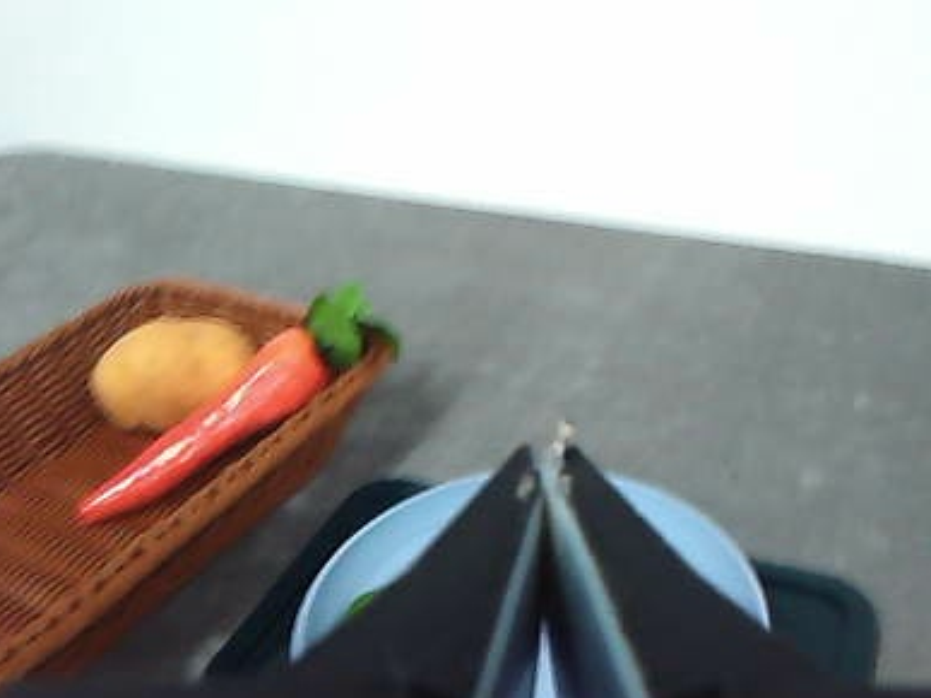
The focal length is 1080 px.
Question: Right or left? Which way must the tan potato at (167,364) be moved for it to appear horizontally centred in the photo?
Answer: Right

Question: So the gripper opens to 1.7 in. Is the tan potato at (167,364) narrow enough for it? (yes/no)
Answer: No

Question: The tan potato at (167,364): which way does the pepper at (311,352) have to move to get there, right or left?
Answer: Left

